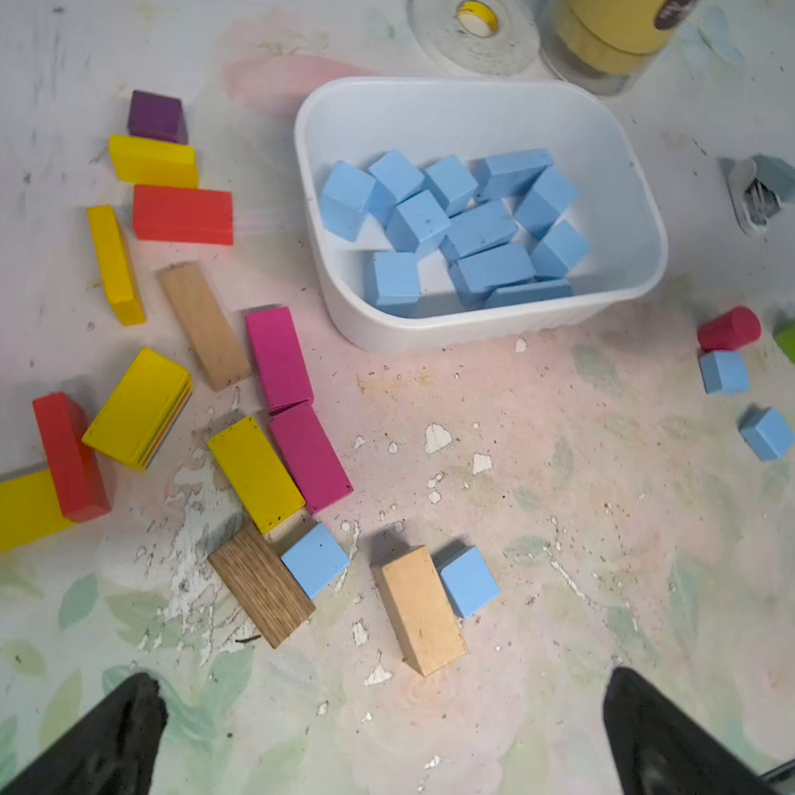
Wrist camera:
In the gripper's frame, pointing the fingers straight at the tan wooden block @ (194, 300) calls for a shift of 11.6 cm left and 2.1 cm up.
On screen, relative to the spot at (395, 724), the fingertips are higher.
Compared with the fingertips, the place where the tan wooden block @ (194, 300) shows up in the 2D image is higher.
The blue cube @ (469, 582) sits 19.4 cm from the gripper's fingertips.
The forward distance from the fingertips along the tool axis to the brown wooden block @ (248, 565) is 12.5 cm.
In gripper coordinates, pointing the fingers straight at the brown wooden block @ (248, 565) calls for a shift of 7.2 cm left and 9.1 cm down.
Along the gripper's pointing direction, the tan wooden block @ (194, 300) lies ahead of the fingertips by 22.2 cm.
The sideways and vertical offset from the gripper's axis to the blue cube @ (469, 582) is 5.4 cm right and 12.0 cm down.
